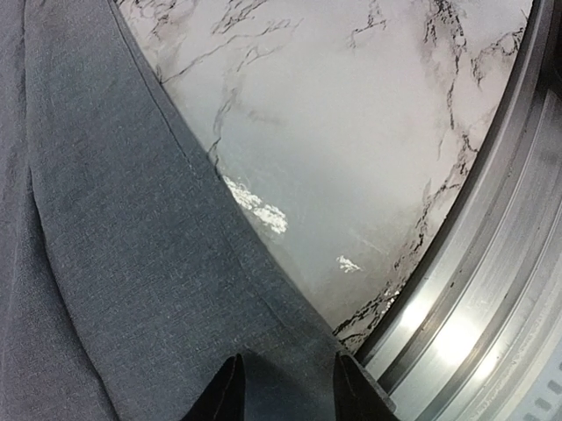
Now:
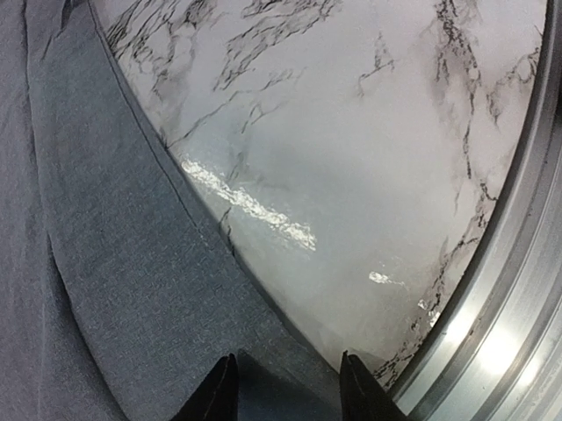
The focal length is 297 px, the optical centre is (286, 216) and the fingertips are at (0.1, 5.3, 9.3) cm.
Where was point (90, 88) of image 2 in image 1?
[89, 31]
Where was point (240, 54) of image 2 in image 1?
[241, 4]
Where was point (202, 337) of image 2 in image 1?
[180, 271]
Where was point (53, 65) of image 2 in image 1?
[52, 10]
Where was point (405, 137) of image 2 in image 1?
[392, 86]
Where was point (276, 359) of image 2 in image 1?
[258, 292]
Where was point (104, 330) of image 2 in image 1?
[77, 268]
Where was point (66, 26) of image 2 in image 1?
out of view
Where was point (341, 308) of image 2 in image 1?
[325, 241]
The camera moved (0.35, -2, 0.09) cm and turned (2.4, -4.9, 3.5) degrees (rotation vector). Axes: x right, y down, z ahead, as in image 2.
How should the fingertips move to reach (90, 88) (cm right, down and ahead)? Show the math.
Match in image 1: (89, 31)
Lens distortion: too large to triangulate
Depth by eye ≈ 12.6 cm
Right of the camera ≈ -10.6 cm
Down from the camera ≈ -6.9 cm
Offset = (right, down, depth) − fingertips = (-10.6, -6.9, 12.6) − (0.1, 5.3, 9.3) = (-10.7, -12.2, 3.3) cm
Between the fingers? no
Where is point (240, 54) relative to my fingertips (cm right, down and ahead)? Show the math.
Match in image 1: (241, 4)
Lens distortion: too large to triangulate
Depth by eye ≈ 11.4 cm
Right of the camera ≈ -2.0 cm
Down from the camera ≈ -7.0 cm
Offset = (right, down, depth) − fingertips = (-2.0, -7.0, 11.4) − (0.1, 5.3, 9.3) = (-2.1, -12.3, 2.1) cm
Between the fingers? no
